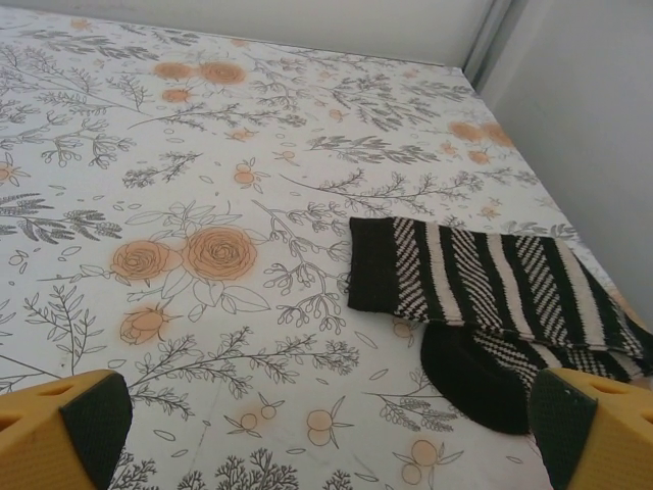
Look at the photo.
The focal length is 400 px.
- closer: the spot at pixel (191, 291) or the spot at pixel (621, 153): spot at pixel (191, 291)
- lens-to-spot at pixel (88, 184) distance (mm): 239
- depth order the spot at pixel (567, 150) vs the spot at pixel (414, 147) - farther: spot at pixel (567, 150)
